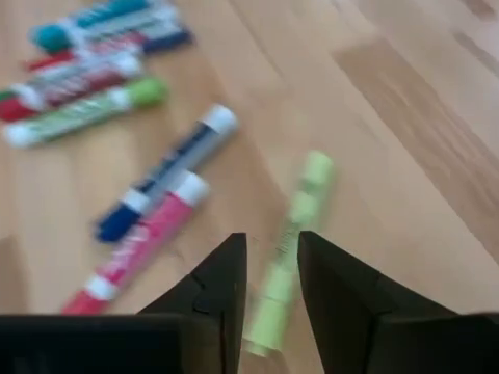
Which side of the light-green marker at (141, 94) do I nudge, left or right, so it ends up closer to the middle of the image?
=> Left
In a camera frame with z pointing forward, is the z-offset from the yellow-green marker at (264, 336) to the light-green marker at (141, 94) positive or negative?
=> Positive
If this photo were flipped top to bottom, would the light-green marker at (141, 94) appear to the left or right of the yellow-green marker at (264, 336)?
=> Left
